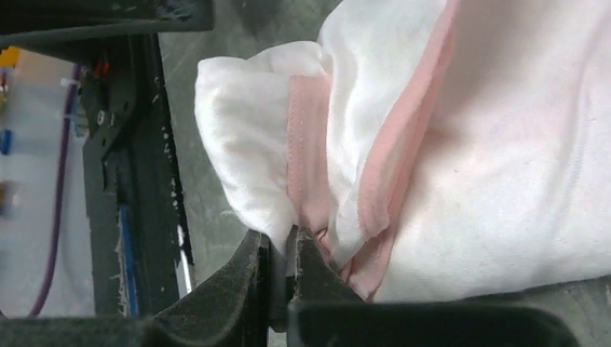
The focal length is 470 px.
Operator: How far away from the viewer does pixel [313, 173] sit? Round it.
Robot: Measured from the camera, pixel [313, 173] is 14 centimetres away.
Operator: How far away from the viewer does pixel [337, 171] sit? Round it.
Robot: Measured from the camera, pixel [337, 171] is 14 centimetres away.
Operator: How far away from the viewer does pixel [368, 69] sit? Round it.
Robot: Measured from the camera, pixel [368, 69] is 13 centimetres away.
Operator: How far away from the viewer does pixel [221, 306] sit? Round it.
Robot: Measured from the camera, pixel [221, 306] is 8 centimetres away.
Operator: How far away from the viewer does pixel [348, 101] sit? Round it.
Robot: Measured from the camera, pixel [348, 101] is 14 centimetres away.
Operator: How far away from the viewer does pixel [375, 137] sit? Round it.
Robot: Measured from the camera, pixel [375, 137] is 12 centimetres away.
